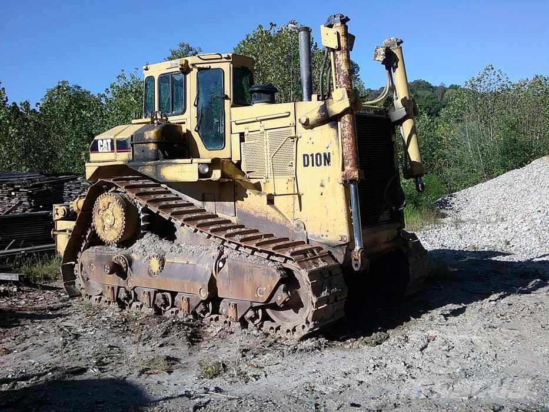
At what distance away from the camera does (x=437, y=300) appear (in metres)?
8.04

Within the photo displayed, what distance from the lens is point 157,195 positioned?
7.71 metres

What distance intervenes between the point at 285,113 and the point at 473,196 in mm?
15162

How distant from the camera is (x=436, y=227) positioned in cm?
1556

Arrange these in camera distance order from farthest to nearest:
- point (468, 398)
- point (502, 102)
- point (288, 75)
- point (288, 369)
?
point (502, 102), point (288, 75), point (288, 369), point (468, 398)

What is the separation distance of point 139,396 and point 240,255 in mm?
2185

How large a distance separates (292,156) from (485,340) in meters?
3.28

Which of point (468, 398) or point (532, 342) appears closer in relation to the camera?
point (468, 398)

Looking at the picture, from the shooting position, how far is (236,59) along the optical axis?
7758 mm

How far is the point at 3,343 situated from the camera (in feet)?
22.2

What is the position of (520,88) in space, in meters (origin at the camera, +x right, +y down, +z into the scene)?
(15.14, -7.23, 31.98)

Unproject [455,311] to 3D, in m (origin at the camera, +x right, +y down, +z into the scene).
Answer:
(2.58, 1.49, 7.39)

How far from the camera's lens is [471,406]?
4582mm

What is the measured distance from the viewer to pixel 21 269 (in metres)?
10.6

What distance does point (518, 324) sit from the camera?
22.2 ft

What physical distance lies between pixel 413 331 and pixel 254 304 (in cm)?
208

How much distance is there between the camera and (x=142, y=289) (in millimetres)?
7684

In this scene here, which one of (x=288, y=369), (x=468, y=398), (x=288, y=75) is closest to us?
(x=468, y=398)

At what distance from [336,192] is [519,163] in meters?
25.2

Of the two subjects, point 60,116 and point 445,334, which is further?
point 60,116

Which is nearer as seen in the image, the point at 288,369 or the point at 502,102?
the point at 288,369

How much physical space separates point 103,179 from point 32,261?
4567 millimetres

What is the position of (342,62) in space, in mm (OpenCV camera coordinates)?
(850, -1791, 6469)
